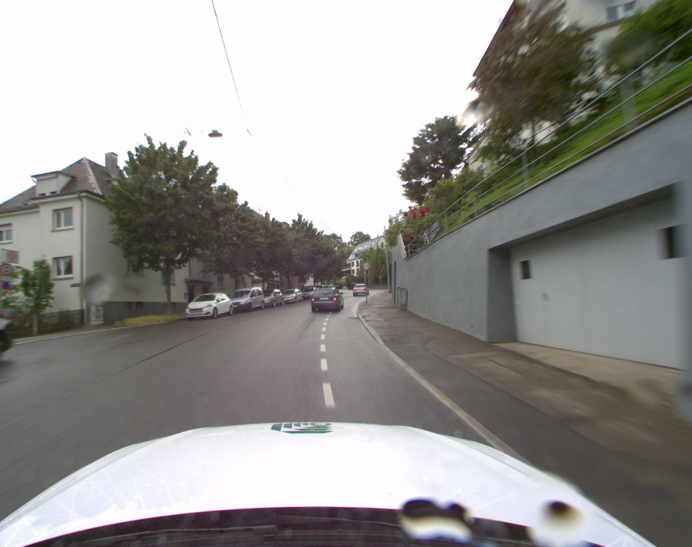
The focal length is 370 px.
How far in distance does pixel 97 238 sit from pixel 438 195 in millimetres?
18785

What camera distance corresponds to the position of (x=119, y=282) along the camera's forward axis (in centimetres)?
2129

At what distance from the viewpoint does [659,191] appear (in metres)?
5.31

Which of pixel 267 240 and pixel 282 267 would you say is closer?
pixel 267 240

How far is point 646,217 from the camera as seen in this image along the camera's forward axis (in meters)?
5.75

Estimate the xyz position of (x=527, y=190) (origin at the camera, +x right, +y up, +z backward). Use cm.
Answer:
(348, 160, -786)

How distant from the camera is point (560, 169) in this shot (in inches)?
268

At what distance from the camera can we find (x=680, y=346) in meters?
4.57

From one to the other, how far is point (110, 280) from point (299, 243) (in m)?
28.1

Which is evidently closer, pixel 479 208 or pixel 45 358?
pixel 45 358

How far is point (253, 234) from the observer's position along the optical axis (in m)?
29.7

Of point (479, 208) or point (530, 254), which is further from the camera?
point (479, 208)

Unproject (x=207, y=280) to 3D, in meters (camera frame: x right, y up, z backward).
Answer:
(-12.81, -0.65, -32.25)

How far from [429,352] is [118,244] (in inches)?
752

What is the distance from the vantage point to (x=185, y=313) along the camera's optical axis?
2301cm

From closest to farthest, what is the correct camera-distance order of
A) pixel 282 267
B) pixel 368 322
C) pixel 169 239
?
pixel 368 322 → pixel 169 239 → pixel 282 267

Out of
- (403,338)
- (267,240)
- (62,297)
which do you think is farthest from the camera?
(267,240)

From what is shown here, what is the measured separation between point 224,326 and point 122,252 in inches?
510

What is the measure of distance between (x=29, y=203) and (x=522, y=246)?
27720mm

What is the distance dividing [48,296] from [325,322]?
15184mm

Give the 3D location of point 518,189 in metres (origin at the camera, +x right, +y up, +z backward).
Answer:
(3.89, 1.90, -9.24)

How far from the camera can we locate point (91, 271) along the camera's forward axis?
19070mm

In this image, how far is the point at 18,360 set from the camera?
273 inches
